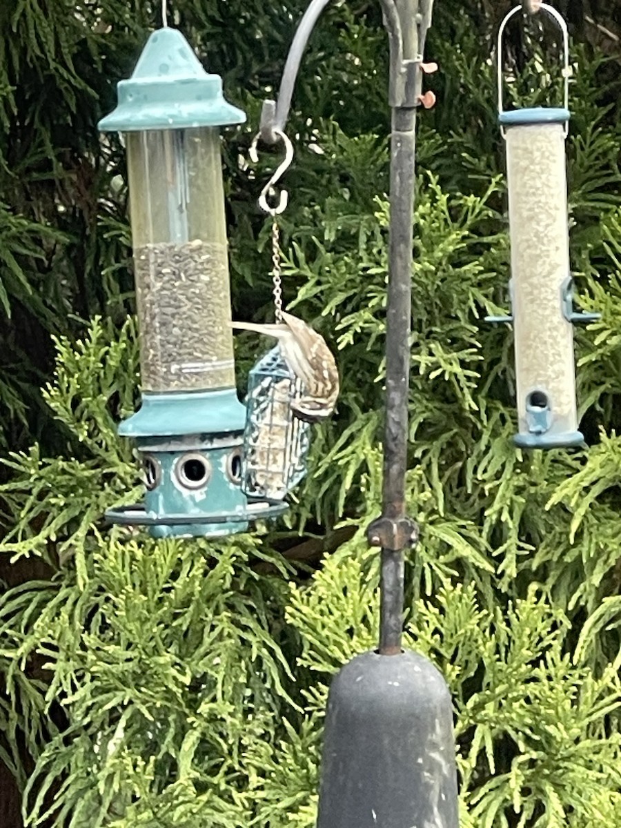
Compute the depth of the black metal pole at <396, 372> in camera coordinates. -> Approximately 1.664 m
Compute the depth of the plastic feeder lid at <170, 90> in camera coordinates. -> Approximately 1.832 m
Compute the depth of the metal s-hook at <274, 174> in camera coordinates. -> Approximately 1.653 m
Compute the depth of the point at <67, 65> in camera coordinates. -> Approximately 2.803 m
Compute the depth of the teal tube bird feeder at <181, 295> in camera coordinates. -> Approximately 2.033 m
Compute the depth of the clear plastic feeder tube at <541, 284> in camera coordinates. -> Approximately 2.127 m
